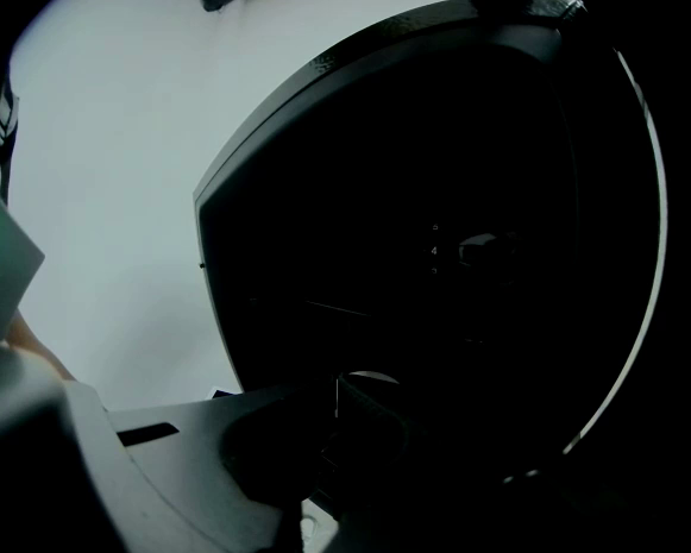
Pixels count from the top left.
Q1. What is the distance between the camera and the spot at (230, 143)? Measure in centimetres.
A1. about 11.5 cm

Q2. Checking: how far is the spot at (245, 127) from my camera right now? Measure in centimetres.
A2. about 9.8 cm

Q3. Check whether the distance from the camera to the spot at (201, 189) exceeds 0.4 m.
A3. no

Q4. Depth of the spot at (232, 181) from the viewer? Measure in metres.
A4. about 0.131 m

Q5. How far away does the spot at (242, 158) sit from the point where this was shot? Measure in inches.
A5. about 4.3 in

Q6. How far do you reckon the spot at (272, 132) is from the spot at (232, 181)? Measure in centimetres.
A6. about 7.3 cm

